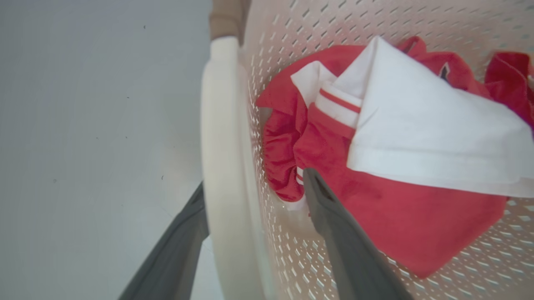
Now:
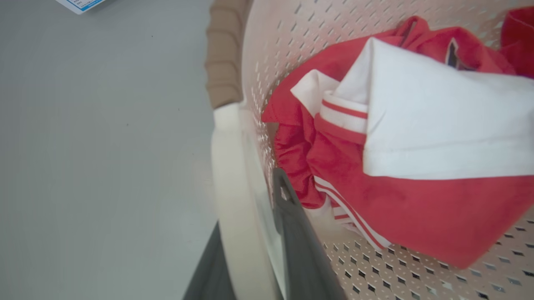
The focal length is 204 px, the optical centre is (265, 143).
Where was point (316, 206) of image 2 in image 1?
[294, 199]
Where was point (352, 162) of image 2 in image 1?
[337, 156]
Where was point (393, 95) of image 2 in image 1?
[388, 94]
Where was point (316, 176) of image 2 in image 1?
[299, 168]
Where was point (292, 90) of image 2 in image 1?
[292, 76]
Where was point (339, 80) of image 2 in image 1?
[338, 75]
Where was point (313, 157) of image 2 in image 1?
[300, 147]
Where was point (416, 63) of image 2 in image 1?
[413, 68]
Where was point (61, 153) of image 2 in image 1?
[35, 98]
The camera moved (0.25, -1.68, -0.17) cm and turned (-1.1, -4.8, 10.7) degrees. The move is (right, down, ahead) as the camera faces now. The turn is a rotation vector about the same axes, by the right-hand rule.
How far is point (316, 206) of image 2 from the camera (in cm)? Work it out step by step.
In image 1: (294, 199)
Lens distortion: small
Without the rotation = (294, 199) rotated by (1.1, 4.8, -10.7) degrees = (321, 188)
Disparity in y = 188 - 206 = -18 px
Pixels from centre = 188 - 143 = 45 px
Depth = (focal length * move down - pixels from centre * move ahead) / disparity = (204 * (-1.68) - 45 * (-0.17)) / (-18) = (-342.72 - (-7.65)) / (-18) = -335.07 / (-18) = 18.6 cm
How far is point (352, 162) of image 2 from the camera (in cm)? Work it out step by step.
In image 1: (337, 156)
Lens distortion: small
Without the rotation = (337, 156) rotated by (1.1, 4.8, -10.7) degrees = (358, 137)
Disparity in y = 137 - 162 = -25 px
Pixels from centre = 137 - 143 = -6 px
Depth = (focal length * move down - pixels from centre * move ahead) / disparity = (204 * (-1.68) - (-6) * (-0.17)) / (-25) = (-342.72 - 1.02) / (-25) = -343.74 / (-25) = 13.7 cm
